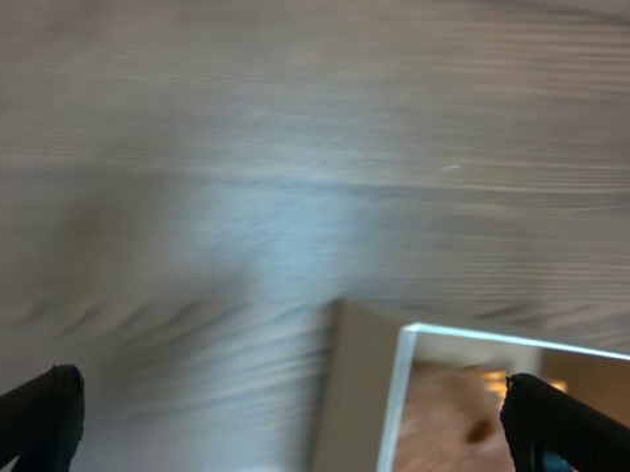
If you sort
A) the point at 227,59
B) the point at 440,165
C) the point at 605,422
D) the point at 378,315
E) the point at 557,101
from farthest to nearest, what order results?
the point at 557,101
the point at 440,165
the point at 227,59
the point at 378,315
the point at 605,422

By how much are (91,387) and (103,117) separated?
0.181 meters

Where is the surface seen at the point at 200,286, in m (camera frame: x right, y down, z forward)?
(-0.080, 0.035, 0.295)

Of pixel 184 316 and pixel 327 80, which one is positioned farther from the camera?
pixel 327 80

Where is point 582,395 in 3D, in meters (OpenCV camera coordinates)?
(0.198, 0.118, 0.321)

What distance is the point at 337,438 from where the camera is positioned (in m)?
0.270

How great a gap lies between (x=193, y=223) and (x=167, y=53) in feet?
0.393

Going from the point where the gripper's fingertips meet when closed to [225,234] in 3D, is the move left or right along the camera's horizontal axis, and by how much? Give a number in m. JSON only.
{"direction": "left", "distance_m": 0.059}

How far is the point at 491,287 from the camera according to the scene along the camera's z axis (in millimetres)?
355

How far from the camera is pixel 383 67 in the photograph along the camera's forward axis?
33.3 centimetres

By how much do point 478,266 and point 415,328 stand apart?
153 mm

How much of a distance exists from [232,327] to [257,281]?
1.45 inches

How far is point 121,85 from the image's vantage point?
0.282 m

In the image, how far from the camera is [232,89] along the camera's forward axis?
11.90 inches

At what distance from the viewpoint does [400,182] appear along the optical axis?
33.5cm

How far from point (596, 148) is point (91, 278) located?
1.392 ft

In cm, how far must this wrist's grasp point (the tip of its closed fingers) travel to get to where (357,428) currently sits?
17.2

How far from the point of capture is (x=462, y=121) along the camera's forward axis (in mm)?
349

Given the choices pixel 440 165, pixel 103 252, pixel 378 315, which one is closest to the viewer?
pixel 378 315

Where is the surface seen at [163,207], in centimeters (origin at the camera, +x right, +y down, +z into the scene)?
(-10.4, -1.9, 28.9)

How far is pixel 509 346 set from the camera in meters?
0.362

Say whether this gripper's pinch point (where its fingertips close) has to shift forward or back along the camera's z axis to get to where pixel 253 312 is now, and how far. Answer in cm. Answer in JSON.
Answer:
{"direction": "forward", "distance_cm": 20.9}

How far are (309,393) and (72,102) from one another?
0.855ft

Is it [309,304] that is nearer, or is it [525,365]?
[309,304]

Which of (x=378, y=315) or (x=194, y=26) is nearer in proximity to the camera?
(x=378, y=315)

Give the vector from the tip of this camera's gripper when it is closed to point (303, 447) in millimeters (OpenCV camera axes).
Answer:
(-3, 123, 218)

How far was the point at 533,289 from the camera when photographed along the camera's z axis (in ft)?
1.200
